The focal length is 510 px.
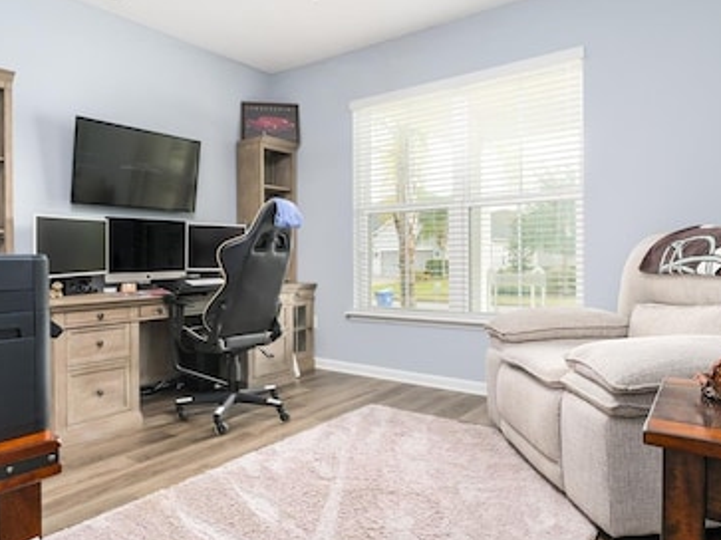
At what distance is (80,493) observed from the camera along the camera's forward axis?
2.05 metres

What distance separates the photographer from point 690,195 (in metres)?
2.93

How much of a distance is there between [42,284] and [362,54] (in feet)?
12.8

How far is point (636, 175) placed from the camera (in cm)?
309

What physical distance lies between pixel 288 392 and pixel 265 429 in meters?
0.83

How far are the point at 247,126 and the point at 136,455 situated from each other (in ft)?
9.51

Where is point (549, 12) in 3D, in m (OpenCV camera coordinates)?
(1.20, -1.66, 3.34)

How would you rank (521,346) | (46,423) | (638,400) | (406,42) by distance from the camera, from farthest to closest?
1. (406,42)
2. (521,346)
3. (638,400)
4. (46,423)

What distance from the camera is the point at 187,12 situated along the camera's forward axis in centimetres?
352

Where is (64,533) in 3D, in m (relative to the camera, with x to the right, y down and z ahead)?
(-1.01, 0.89, 1.72)

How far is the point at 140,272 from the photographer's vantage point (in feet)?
11.3

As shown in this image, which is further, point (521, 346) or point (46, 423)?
point (521, 346)

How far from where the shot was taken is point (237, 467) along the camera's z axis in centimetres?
230

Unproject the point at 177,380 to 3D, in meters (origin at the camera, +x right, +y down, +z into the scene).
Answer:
(-1.38, 0.82, 3.82)

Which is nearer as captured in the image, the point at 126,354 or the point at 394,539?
the point at 394,539

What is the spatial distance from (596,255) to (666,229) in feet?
1.30

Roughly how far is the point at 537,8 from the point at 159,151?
2.77 meters

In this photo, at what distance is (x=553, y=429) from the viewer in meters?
2.09

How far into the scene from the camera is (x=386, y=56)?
4063 mm

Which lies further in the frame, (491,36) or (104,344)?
(491,36)

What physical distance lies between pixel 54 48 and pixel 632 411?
371cm

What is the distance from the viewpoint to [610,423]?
1.72m

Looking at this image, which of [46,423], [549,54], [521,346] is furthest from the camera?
[549,54]
